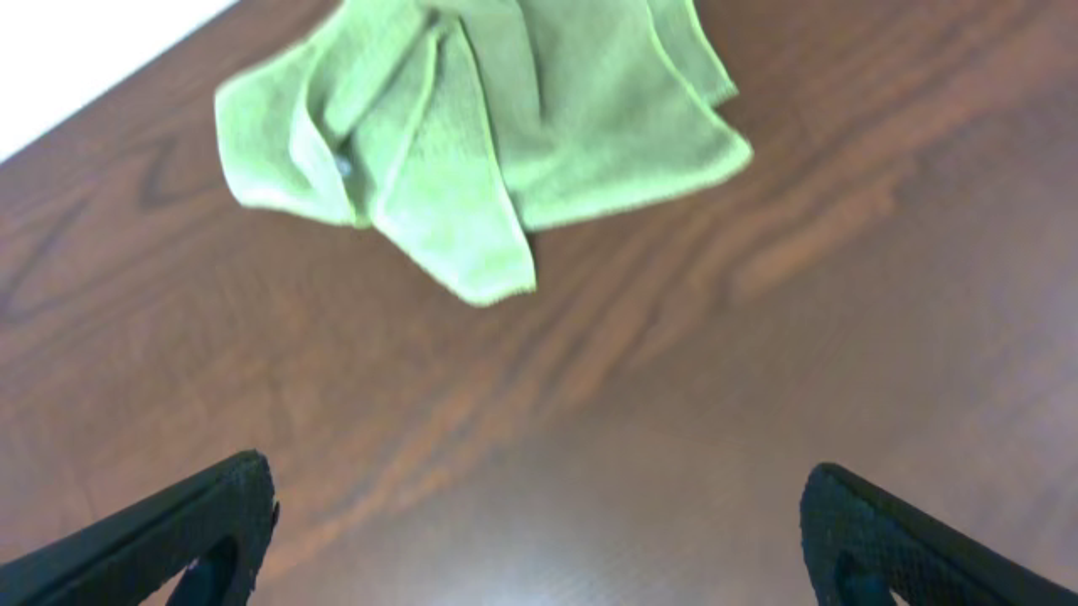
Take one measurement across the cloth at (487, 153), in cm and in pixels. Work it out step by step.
Actual size ≈ 30.0 cm
Endpoints: (221, 153), (750, 153)
Size in the image = 750 - 221 = 529 px
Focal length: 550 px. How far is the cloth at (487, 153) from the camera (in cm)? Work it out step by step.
Distance = focal length * actual size / size in the image = 550 * 30.0 / 529 = 31.2 cm
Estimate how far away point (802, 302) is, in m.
0.285
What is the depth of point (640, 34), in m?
0.282
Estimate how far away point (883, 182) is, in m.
0.287
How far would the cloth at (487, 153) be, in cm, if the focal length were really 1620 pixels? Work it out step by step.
Distance = focal length * actual size / size in the image = 1620 * 30.0 / 529 = 91.9 cm
